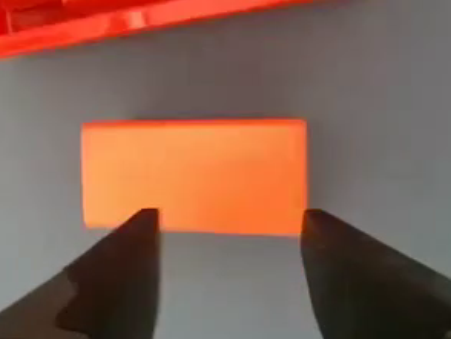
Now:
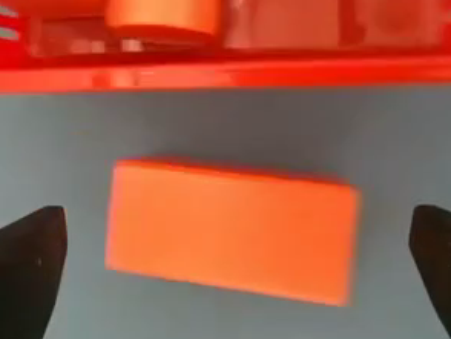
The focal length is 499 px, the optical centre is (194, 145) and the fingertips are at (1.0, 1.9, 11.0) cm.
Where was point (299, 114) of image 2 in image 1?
[255, 59]
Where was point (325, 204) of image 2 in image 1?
[276, 143]
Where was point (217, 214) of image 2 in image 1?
[175, 165]
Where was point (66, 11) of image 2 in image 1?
out of view
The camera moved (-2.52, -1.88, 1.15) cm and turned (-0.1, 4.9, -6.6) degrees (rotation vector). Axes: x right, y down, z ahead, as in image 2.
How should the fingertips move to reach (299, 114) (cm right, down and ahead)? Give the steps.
In image 1: (255, 59)
Lens distortion: small
Without the rotation = (255, 59) rotated by (0.1, -4.9, 6.6) degrees = (222, 64)
Shift in x = 222 - 299 = -77 px
Pixels from centre = 222 - 194 = 28 px
Depth = (focal length * move right - pixels from centre * move ahead) / shift = (499 * (-2.52) - 28 * 1.15) / (-77) = (-1257.48 - 32.2) / (-77) = -1289.68 / (-77) = 16.7 cm
Right of the camera = (x - centre x) * depth / focal length = (299 - 194) * 16.7 / 499 = 3.5 cm
Down from the camera = (y - centre y) * depth / focal length = (114 - 145) * 16.7 / 499 = -1.0 cm
Offset = (right, down, depth) - fingertips = (3.5, -1.0, 16.7) - (1.0, 1.9, 11.0) = (2.5, -2.9, 5.7) cm
Is that point where the fingertips would close? no
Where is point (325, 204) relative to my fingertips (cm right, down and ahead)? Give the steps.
In image 1: (276, 143)
Lens distortion: small
Without the rotation = (276, 143) rotated by (0.1, -4.9, 6.6) degrees = (233, 149)
Shift in x = 233 - 325 = -92 px
Pixels from centre = 233 - 194 = 39 px
Depth = (focal length * move right - pixels from centre * move ahead) / shift = (499 * (-2.52) - 39 * 1.15) / (-92) = (-1257.48 - 44.85) / (-92) = -1302.33 / (-92) = 14.2 cm
Right of the camera = (x - centre x) * depth / focal length = (325 - 194) * 14.2 / 499 = 3.7 cm
Down from the camera = (y - centre y) * depth / focal length = (204 - 145) * 14.2 / 499 = 1.7 cm
Offset = (right, down, depth) - fingertips = (3.7, 1.7, 14.2) - (1.0, 1.9, 11.0) = (2.7, -0.2, 3.2) cm
Is that point where the fingertips would close? no
